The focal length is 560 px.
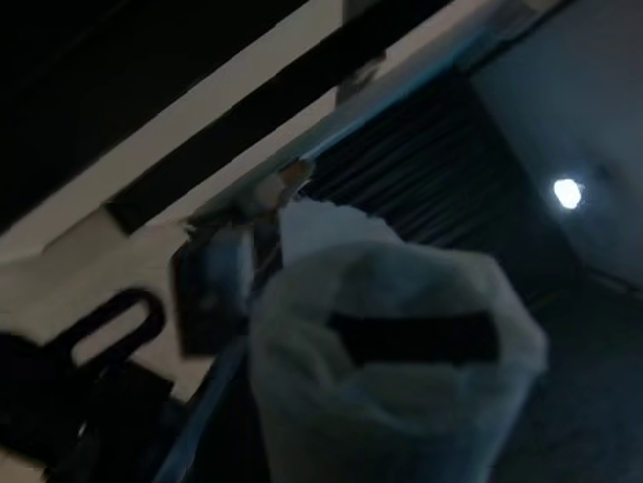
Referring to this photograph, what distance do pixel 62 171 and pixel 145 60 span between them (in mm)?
219

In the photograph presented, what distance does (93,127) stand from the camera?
0.85 m

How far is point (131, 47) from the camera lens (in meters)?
0.83

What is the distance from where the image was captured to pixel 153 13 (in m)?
0.81

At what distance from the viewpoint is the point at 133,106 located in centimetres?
85.1

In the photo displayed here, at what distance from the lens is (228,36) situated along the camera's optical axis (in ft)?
2.80

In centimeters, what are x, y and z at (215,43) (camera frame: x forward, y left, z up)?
(84.6, 15.9, 29.6)

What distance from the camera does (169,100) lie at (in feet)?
2.83

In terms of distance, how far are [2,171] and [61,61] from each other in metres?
0.20

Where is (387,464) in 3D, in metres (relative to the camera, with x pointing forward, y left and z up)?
(0.116, -0.014, -0.046)

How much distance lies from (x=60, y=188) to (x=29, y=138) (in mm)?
87

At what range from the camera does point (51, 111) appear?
841mm

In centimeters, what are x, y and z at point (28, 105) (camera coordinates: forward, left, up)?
(83.4, 44.7, 20.8)

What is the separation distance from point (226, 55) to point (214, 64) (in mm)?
23

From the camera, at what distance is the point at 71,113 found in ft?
2.77

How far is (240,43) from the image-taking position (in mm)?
864
